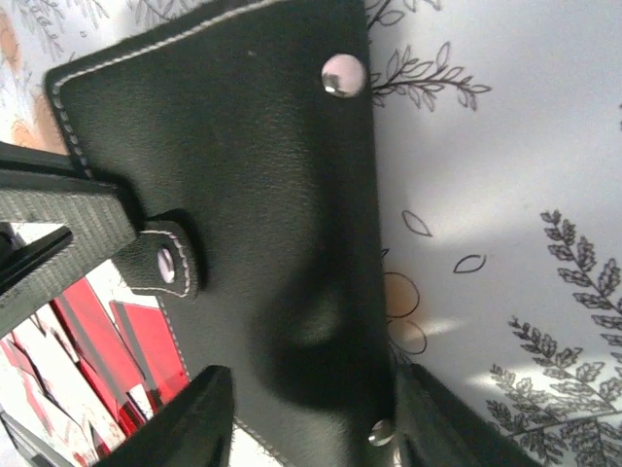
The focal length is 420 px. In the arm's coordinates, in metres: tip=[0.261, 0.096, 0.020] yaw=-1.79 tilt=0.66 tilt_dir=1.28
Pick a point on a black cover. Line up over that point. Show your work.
Black cover: at (201, 119)
Where the gripper would land: (319, 385)
Offset right in the picture ≈ -0.024 m
Offset up in the picture ≈ 0.058 m
Picture right, in the arm's axes = (cos(yaw), sin(yaw)) = (cos(-1.79), sin(-1.79)) = (-0.217, -0.976)
Picture up, in the arm's axes = (-sin(yaw), cos(yaw)) = (0.976, -0.217)
Move = offset right × picture right + offset up × picture up = -0.024 × (-0.217, -0.976) + 0.058 × (0.976, -0.217) = (0.062, 0.011) m
Target = tip + move = (0.261, 0.096) + (0.062, 0.011) = (0.323, 0.107) m
Distance to move = √(0.062² + 0.011²) = 0.063 m
Already lined up (within 0.02 m)? 0.063 ≥ 0.02, so no
